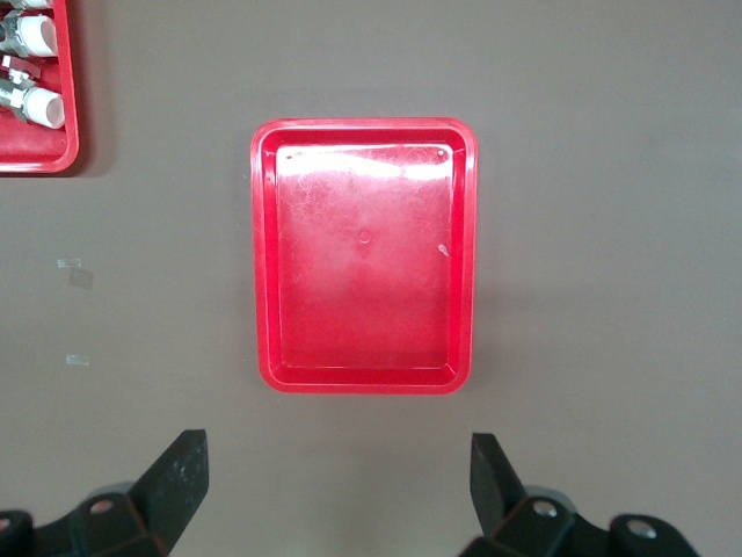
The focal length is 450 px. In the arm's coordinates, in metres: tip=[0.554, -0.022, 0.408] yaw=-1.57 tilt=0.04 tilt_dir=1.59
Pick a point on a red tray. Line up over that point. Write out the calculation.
Red tray: at (365, 257)
Spot straight below the gripper: (376, 289)
Offset right in the picture ≈ -0.013 m
Offset up in the picture ≈ 0.042 m
Picture right, in the arm's axes = (cos(yaw), sin(yaw)) = (cos(-1.57), sin(-1.57)) = (0.001, -1.000)
Picture up, in the arm's axes = (-sin(yaw), cos(yaw)) = (1.000, 0.001)
Move = offset right × picture right + offset up × picture up = -0.013 × (0.001, -1.000) + 0.042 × (1.000, 0.001) = (0.042, 0.013) m
Goal = tip + move = (0.554, -0.022) + (0.042, 0.013) = (0.596, -0.009) m
Distance to move = √(0.042² + 0.013²) = 0.044 m
Lined up already (within 0.02 m)? 0.044 ≥ 0.02, so no
